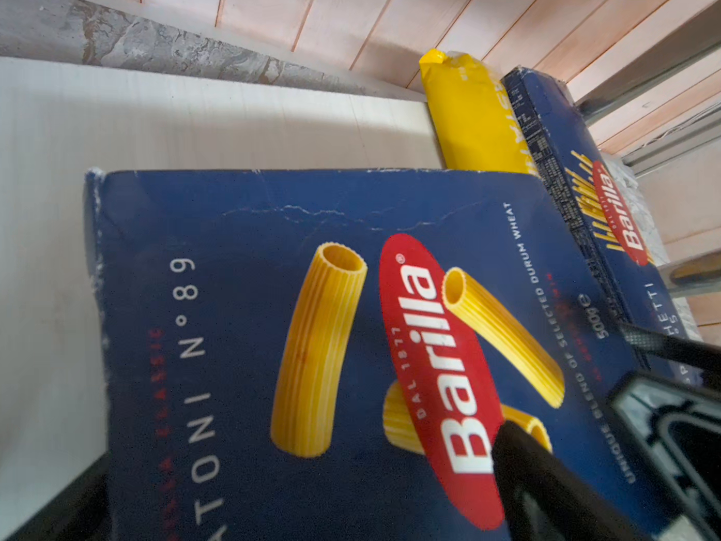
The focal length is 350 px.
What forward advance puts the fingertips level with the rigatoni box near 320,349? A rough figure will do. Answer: 12 mm
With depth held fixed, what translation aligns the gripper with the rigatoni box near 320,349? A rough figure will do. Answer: 0 mm to the right, 19 mm up
